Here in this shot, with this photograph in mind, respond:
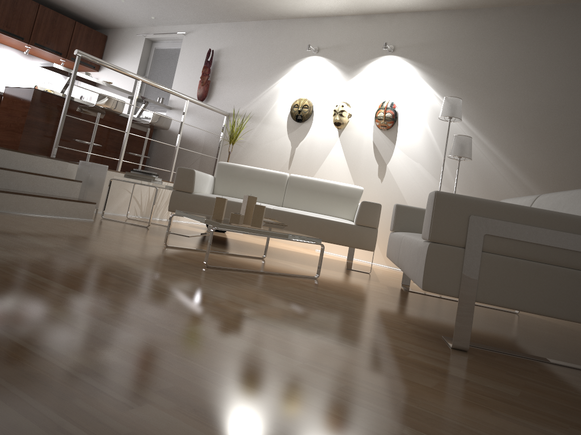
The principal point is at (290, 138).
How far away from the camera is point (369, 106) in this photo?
5.58m

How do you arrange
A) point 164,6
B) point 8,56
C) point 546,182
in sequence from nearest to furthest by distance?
point 546,182
point 164,6
point 8,56

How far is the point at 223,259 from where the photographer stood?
3236 millimetres

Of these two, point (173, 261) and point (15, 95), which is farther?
point (15, 95)

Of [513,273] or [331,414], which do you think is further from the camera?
[513,273]

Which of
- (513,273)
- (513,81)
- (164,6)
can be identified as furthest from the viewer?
(164,6)

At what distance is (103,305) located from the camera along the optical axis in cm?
154

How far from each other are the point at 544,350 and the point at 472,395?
1.09 metres

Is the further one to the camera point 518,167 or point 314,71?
point 314,71

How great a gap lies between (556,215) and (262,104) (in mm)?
4736

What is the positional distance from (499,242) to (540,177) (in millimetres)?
3021

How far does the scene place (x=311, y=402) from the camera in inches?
42.0

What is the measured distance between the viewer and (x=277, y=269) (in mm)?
3234

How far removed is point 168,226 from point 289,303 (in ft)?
4.65

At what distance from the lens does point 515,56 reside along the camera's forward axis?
16.0 ft

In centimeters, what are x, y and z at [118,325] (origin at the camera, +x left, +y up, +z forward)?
(47, -51, 136)

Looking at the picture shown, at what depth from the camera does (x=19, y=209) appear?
11.8 feet

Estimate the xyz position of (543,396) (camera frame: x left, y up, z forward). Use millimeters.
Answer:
(-743, -759, 1458)

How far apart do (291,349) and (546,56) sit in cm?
432

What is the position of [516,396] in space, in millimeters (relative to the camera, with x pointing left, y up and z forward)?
(-638, -731, 1405)

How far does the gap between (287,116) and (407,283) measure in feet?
9.82

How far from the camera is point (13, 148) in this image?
18.5 ft

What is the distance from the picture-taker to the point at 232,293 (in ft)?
7.00
